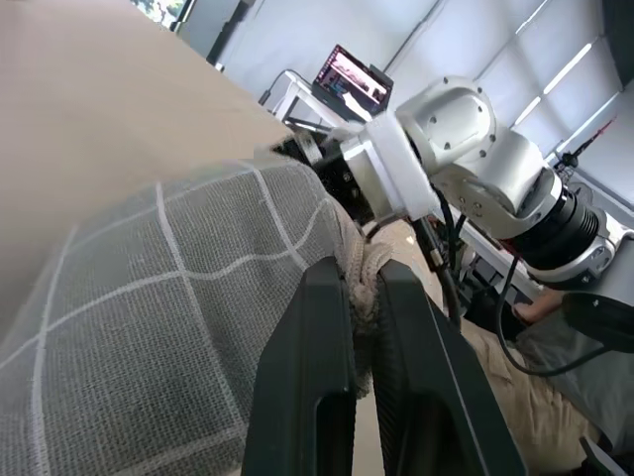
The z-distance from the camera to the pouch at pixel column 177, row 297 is 0.10 meters.
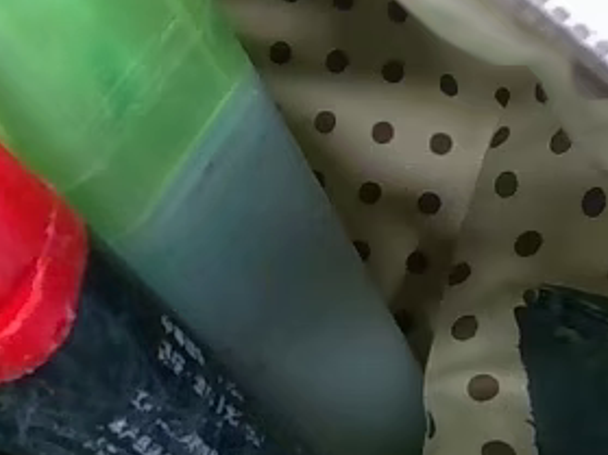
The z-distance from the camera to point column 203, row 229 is 0.08 meters.
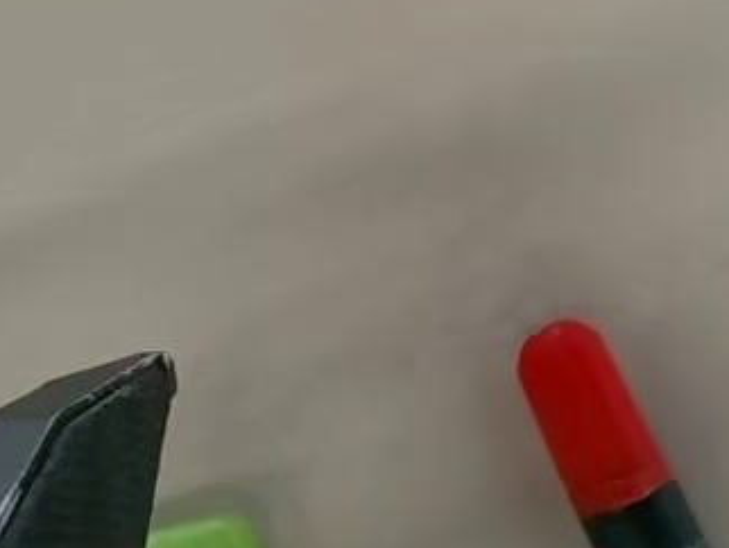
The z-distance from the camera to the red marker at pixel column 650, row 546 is 0.12 meters.
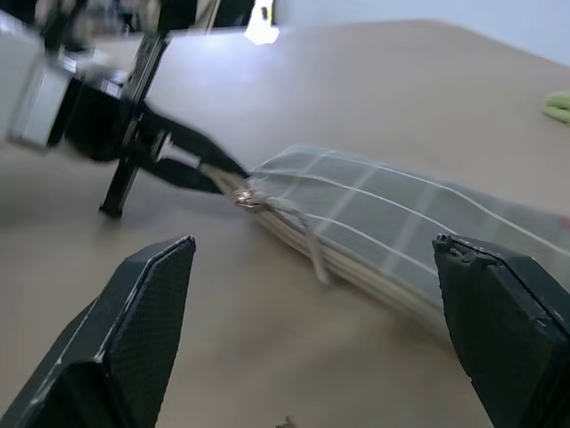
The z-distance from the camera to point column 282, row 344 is 0.18 meters.
